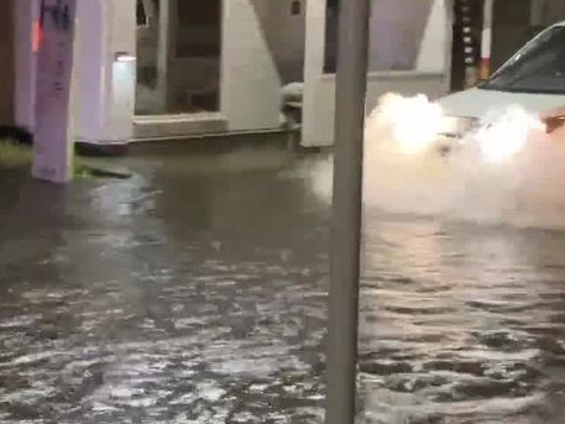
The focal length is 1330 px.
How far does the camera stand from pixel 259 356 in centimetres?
636

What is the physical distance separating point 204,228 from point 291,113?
4741mm

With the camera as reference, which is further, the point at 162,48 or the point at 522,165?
the point at 162,48

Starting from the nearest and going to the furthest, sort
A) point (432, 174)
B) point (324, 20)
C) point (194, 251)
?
point (194, 251), point (432, 174), point (324, 20)

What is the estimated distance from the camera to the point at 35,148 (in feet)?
35.7

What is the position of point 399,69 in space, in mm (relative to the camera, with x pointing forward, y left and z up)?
(14651, -1304, 1578)

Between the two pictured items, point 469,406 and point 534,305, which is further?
point 534,305

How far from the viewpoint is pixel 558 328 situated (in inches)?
275

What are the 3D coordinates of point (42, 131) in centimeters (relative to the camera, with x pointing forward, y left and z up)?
(1073, 192, 65)

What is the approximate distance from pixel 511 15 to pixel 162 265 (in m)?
8.17

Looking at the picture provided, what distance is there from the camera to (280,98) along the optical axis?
14.0 meters

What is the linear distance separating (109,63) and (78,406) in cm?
694

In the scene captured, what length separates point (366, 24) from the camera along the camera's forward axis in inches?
108

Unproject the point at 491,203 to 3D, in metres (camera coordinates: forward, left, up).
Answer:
(10.08, -1.59, 0.07)

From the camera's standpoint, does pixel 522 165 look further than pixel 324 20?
No

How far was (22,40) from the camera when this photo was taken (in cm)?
1277

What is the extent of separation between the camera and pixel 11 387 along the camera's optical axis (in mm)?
5855

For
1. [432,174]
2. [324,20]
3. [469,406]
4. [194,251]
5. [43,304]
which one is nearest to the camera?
[469,406]

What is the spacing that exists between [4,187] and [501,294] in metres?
4.59

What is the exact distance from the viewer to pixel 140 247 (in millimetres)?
8581

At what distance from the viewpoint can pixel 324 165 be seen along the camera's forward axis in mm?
12552

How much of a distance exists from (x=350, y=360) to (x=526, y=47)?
840cm

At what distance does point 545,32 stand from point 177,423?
6373mm
